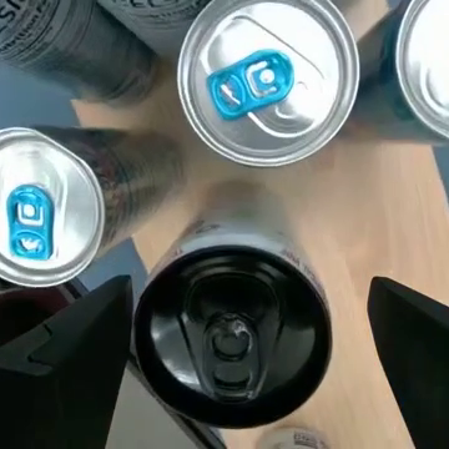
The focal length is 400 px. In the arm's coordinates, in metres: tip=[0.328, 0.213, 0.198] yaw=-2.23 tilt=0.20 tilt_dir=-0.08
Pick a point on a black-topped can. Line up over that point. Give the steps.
Black-topped can: pixel (233, 329)
Where the gripper would land: (259, 275)
Error right in the image ≈ -0.007 m
Error up in the image ≈ -0.016 m
Image right, in the arm's axes = (cos(yaw), sin(yaw)) = (cos(-2.23), sin(-2.23)) = (-0.612, -0.790)
Image up, in the arm's axes = (-sin(yaw), cos(yaw)) = (0.790, -0.612)
Move = error right · image right + error up · image up = -0.007 · (-0.612, -0.790) + (-0.016) · (0.790, -0.612) = (-0.008, 0.015) m
Goal = tip + move = (0.328, 0.213) + (-0.008, 0.015) = (0.320, 0.228) m
Length of the move = √((-0.008)² + 0.015²) = 0.017 m
Lined up before moving (within 0.02 m)? 0.017 < 0.02, so yes
